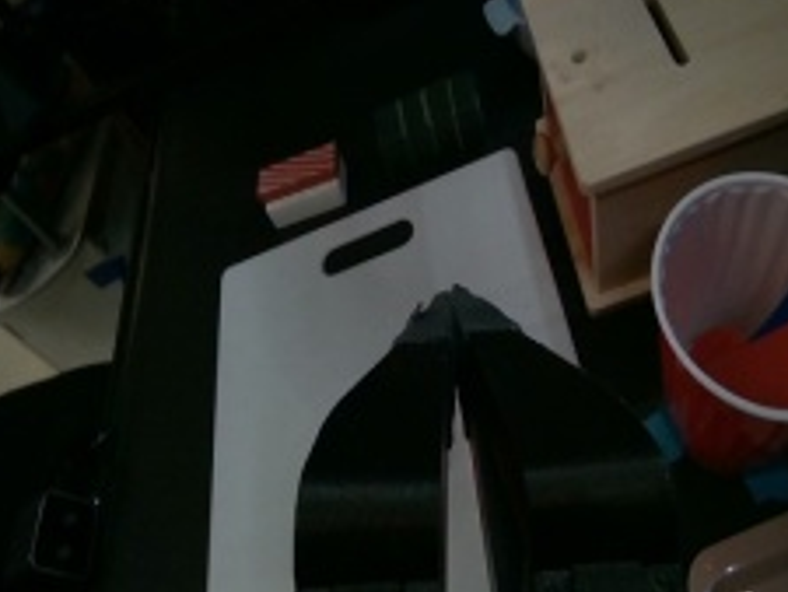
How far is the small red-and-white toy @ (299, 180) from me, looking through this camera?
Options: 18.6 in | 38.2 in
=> 18.6 in
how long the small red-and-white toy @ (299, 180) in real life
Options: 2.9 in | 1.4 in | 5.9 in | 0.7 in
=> 2.9 in
